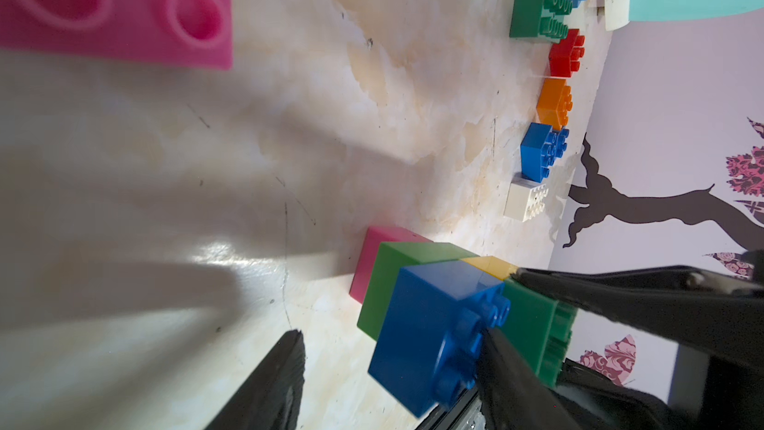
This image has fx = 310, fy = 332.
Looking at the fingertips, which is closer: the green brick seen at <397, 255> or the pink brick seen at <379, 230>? green brick
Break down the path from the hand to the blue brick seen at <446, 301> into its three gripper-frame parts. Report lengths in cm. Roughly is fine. right: 2, then up: 2, then back: 0
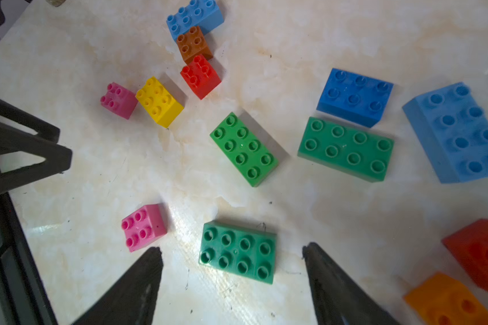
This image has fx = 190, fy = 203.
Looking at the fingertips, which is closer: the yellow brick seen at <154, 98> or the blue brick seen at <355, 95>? blue brick
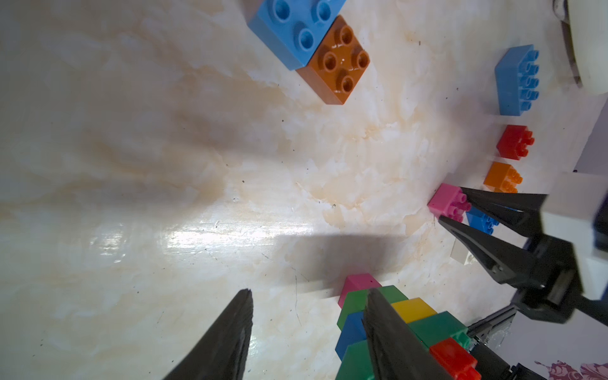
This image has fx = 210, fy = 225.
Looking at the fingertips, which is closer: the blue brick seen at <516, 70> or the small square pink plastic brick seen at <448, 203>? small square pink plastic brick
